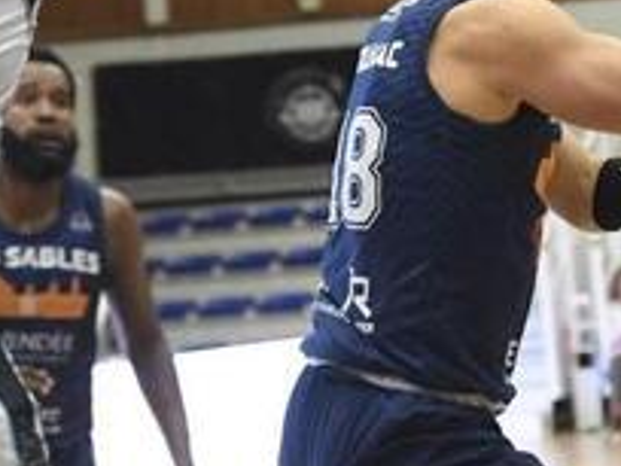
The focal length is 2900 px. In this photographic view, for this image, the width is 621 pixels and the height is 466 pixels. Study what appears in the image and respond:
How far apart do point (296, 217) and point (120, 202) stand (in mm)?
18723

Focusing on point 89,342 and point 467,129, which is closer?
point 467,129

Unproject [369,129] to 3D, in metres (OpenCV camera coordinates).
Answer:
(0.10, -0.17, 4.77)

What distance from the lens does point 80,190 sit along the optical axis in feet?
22.0

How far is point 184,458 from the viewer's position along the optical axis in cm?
679

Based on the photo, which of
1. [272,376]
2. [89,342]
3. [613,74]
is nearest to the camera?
[613,74]

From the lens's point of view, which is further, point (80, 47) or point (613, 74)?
point (80, 47)

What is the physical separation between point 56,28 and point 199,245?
2.89 m

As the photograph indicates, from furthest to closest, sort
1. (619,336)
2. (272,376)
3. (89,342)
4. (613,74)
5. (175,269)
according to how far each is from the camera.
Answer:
1. (175,269)
2. (619,336)
3. (272,376)
4. (89,342)
5. (613,74)

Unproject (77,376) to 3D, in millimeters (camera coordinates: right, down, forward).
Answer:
(-527, 324, 6575)

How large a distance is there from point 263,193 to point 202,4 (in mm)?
2156

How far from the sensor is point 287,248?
25400 mm

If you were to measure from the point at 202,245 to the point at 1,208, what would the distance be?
19181 mm

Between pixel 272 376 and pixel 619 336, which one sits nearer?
pixel 272 376

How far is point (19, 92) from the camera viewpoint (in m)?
6.52

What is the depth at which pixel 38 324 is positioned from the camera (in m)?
6.52

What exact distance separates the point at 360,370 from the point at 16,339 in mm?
1881

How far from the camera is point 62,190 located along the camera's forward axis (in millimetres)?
6681

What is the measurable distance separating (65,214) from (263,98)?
1957 cm

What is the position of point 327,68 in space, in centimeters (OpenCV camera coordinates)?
(15, -148, 2604)

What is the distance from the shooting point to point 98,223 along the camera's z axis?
6.70 metres

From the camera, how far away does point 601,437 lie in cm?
2019

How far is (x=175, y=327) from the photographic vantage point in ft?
83.3
